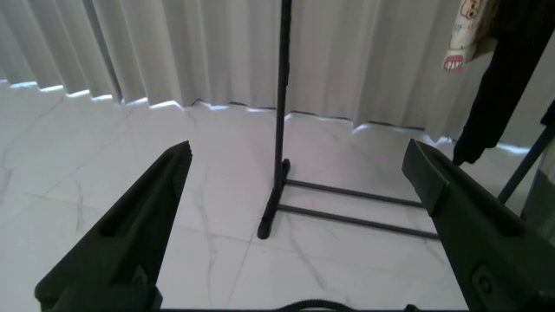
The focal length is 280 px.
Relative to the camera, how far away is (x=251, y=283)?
81.1cm

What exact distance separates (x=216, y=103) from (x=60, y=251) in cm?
102.7

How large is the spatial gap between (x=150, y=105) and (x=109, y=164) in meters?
0.519

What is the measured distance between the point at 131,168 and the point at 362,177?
3.203 feet

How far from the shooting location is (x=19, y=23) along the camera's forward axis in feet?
4.774

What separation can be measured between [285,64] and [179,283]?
684 millimetres

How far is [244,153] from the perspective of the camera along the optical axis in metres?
1.290

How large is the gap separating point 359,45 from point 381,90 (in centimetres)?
27.1

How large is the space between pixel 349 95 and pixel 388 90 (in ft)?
0.649

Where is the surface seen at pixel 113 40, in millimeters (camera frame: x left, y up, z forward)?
(825, 600, 1419)

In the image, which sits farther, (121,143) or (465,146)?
(121,143)

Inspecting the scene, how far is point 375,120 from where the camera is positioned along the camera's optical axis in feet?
5.057

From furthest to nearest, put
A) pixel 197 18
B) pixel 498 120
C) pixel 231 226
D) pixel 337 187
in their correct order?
pixel 197 18
pixel 337 187
pixel 231 226
pixel 498 120

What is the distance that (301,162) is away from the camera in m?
1.269

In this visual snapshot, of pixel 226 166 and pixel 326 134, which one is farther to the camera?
pixel 326 134

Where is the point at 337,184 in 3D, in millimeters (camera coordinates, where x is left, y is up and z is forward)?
(-258, -109, 1164)

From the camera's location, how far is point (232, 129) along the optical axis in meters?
1.446

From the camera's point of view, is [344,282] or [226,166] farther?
[226,166]

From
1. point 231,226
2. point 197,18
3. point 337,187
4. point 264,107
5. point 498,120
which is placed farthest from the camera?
point 264,107

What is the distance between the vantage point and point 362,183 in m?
1.172

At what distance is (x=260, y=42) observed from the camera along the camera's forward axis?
1.370 metres

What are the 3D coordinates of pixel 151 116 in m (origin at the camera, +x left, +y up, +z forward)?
(0.665, 0.222, 1.505)

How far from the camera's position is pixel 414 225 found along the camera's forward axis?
99.8 centimetres
